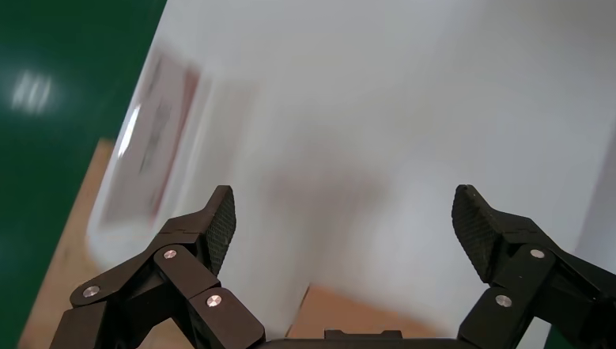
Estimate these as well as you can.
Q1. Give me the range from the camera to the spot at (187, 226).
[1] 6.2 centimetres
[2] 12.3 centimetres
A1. 2

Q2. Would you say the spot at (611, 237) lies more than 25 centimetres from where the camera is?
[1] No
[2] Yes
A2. 2

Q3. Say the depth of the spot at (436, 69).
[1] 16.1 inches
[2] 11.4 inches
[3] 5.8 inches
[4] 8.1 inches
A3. 1

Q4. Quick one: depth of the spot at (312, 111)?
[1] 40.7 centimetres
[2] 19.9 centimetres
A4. 1

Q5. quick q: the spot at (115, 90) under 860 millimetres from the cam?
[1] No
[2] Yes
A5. 2

